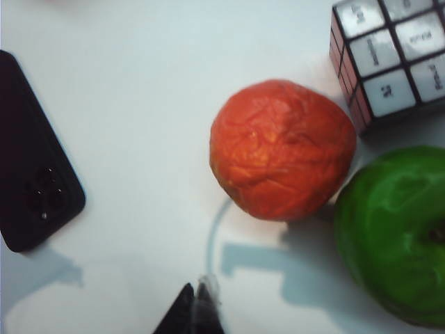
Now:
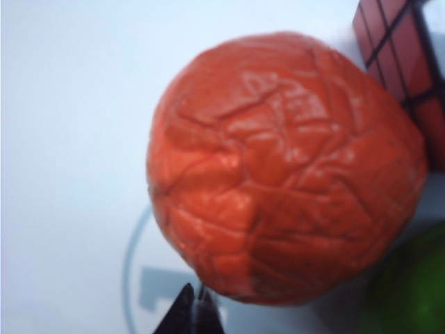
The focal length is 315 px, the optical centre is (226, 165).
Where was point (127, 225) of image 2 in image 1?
[186, 186]
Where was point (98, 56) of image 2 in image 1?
[167, 77]
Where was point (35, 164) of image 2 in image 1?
[121, 150]
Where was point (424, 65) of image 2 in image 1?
[352, 68]
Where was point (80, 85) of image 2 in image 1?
[155, 96]
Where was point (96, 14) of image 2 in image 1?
[166, 51]
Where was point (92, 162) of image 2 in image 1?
[162, 146]
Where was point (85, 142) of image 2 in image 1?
[157, 133]
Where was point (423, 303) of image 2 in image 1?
[359, 181]
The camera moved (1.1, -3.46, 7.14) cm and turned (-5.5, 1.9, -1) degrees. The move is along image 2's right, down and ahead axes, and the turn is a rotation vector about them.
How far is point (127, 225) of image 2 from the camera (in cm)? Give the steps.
Same point in image 1: (186, 186)
Lens distortion: small
Corrected for the turn = (186, 186) rotated by (5.5, -1.9, 1) degrees = (175, 155)
Parallax in y = 155 - 225 = -70 px
Pixels from centre = 155 - 165 = -10 px
Depth = (focal length * move down - pixels from centre * move ahead) / parallax = (315 * (-3.46) - (-10) * 7.14) / (-70) = (-1089.9 - (-71.4)) / (-70) = -1018.5 / (-70) = 14.6 cm
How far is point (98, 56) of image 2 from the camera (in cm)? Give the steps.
Same point in image 1: (167, 77)
Lens distortion: small
Corrected for the turn = (167, 77) rotated by (5.5, -1.9, 1) degrees = (156, 41)
Parallax in x = 156 - 98 = 58 px
Pixels from centre = 156 - 226 = -70 px
Depth = (focal length * move right - pixels from centre * move ahead) / parallax = (315 * 1.1 - (-70) * 7.14) / 58 = (346.5 - (-499.8)) / 58 = 846.3 / 58 = 14.6 cm
